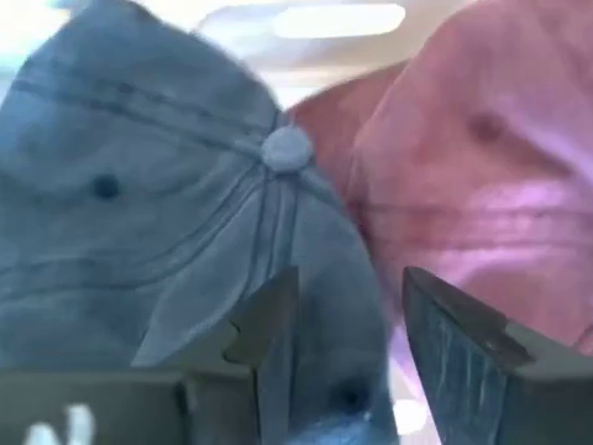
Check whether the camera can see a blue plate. no
Locate a red hat and estimate the distance from the camera (cm). If it isn't there, say "null". (530, 186), 11 cm
